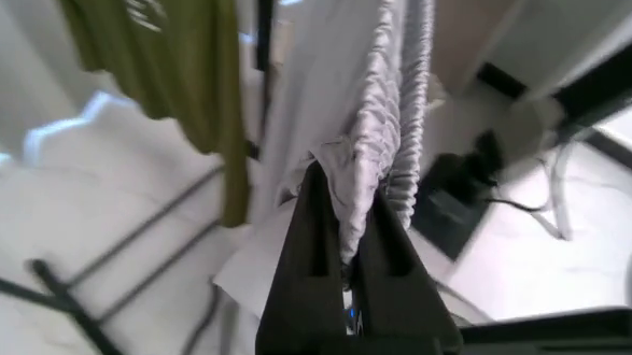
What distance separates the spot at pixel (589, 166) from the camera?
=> 1540 millimetres
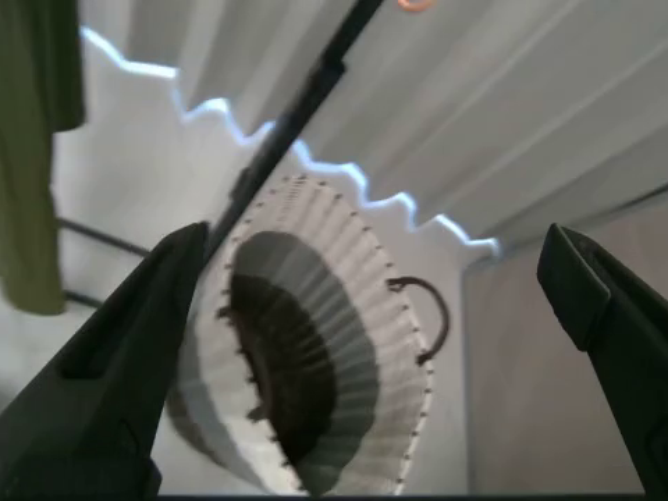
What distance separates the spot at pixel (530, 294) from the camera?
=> 1302 millimetres
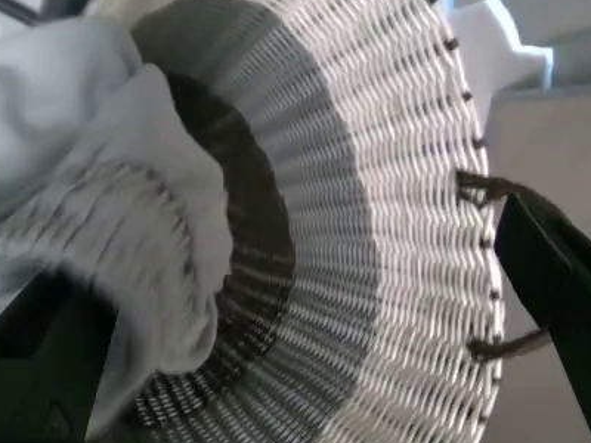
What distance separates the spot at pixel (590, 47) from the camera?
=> 1060 millimetres
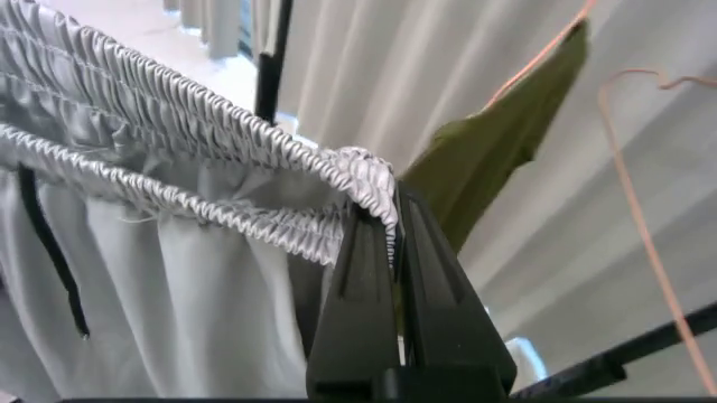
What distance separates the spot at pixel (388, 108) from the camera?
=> 1299 millimetres
